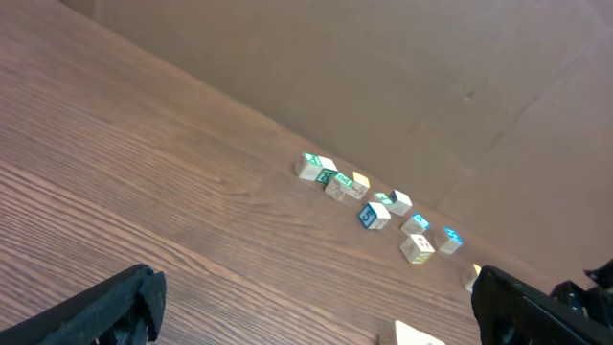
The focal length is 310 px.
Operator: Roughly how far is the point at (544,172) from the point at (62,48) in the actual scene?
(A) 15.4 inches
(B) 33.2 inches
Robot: (B)
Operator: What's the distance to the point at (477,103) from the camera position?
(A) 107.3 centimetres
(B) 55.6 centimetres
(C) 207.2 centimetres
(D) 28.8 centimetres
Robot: (B)
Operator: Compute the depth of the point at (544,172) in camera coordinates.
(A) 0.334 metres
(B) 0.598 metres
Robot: (B)
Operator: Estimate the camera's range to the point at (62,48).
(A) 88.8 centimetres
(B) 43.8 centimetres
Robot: (B)
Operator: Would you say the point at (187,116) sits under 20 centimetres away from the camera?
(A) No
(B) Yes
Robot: (A)
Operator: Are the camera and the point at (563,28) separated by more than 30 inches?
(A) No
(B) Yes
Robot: (A)
